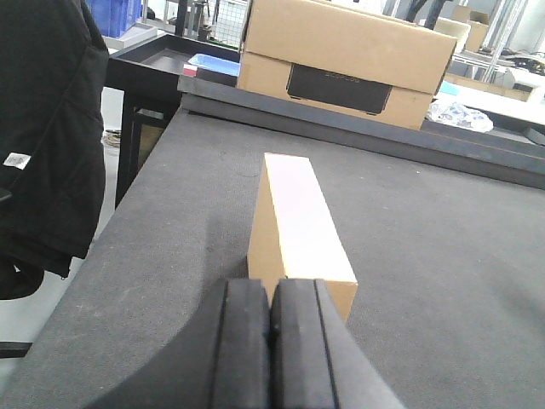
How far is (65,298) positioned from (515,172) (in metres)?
1.068

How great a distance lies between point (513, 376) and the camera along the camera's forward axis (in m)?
0.469

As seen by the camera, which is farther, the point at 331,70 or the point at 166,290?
the point at 331,70

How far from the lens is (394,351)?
1.515 feet

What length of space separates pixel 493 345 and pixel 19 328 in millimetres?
1267

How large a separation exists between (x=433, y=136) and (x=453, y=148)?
0.063 meters

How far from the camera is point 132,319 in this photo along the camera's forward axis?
16.56 inches

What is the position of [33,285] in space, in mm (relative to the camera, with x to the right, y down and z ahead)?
(-565, 246, 1039)

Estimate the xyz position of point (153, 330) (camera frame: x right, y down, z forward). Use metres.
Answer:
(-0.108, 0.143, 0.414)

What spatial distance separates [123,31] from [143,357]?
65.19 inches

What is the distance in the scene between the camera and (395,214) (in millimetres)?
768

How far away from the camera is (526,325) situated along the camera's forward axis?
0.560 m

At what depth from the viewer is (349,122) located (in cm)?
101.5

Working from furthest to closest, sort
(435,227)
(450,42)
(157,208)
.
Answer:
(450,42), (435,227), (157,208)

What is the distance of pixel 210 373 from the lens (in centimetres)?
7.1

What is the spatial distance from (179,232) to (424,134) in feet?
2.318

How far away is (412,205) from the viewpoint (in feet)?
2.698

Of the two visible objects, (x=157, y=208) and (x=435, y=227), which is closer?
(x=157, y=208)

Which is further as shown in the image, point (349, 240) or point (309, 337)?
point (349, 240)

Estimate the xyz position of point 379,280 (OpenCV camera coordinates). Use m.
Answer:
(0.158, 0.130, 0.573)

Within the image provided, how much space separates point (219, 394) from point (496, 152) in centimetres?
114.8

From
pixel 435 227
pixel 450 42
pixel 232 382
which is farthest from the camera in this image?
pixel 450 42

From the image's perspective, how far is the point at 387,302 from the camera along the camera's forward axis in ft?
1.753
